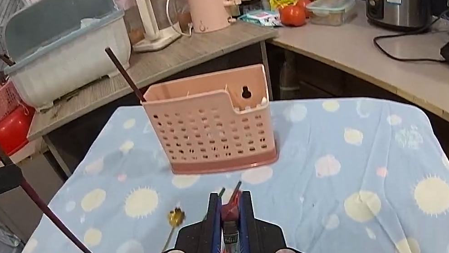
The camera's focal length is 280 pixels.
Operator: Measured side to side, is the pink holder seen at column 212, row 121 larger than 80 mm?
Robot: yes
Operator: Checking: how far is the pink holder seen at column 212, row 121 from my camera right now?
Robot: 16.0 in
